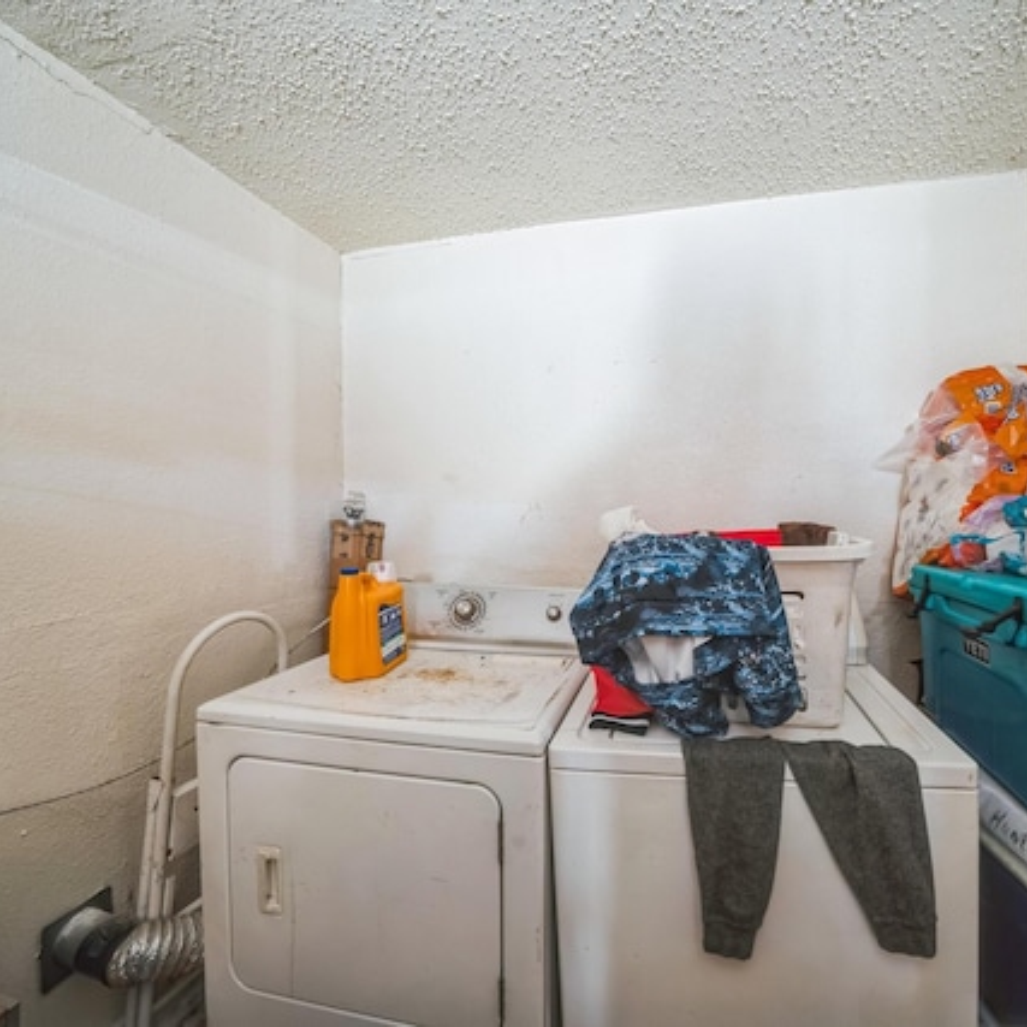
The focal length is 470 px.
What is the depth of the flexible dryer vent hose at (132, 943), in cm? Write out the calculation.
Edges: (43, 946), (203, 948)
True size ≈ 34.2 cm
Size in pixels = √((203 - 43)² + (948 - 946)²) = 160 px
Distance from the camera = focal length × true size / size in pixels = 470 × 34.2 / 160 = 100.5 cm
